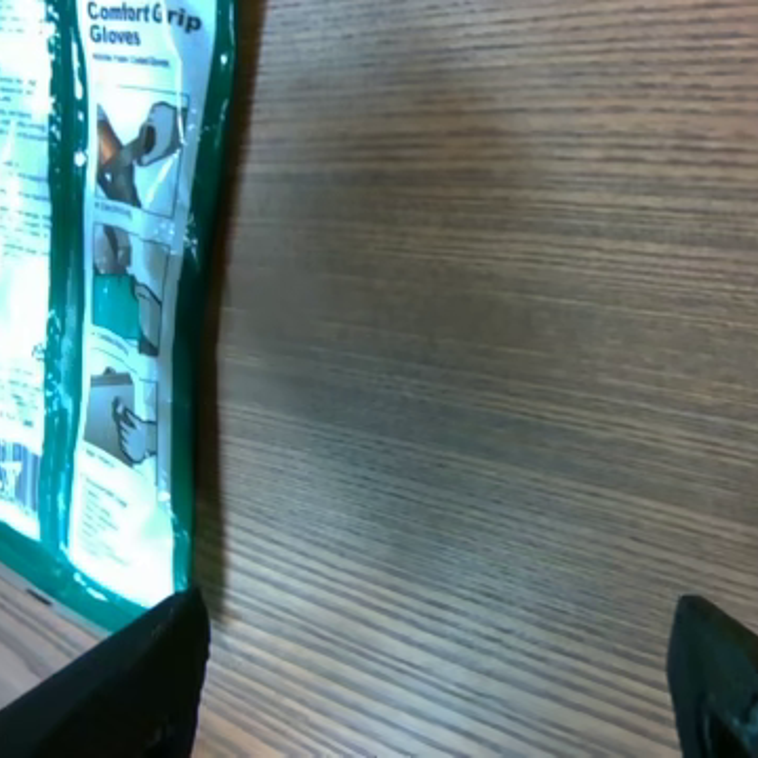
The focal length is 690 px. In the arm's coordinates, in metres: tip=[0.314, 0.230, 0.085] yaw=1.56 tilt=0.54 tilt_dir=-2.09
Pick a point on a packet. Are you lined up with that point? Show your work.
Packet: at (100, 74)
Where the gripper would land: (610, 453)
Error right in the image ≈ -0.175 m
Error up in the image ≈ 0.111 m
Image right, in the arm's axes = (cos(yaw), sin(yaw)) = (cos(1.56), sin(1.56)) = (0.011, 1.000)
Image up, in the arm's axes = (-sin(yaw), cos(yaw)) = (-1.000, 0.011)
Move = error right × image right + error up × image up = -0.175 × (0.011, 1.000) + 0.111 × (-1.000, 0.011) = (-0.113, -0.174) m
New position = tip + move = (0.314, 0.230) + (-0.113, -0.174) = (0.201, 0.056) m
Distance to move = √((-0.113)² + (-0.174)²) = 0.207 m
Lined up (within 0.02 m)? 0.207 ≥ 0.02, so no
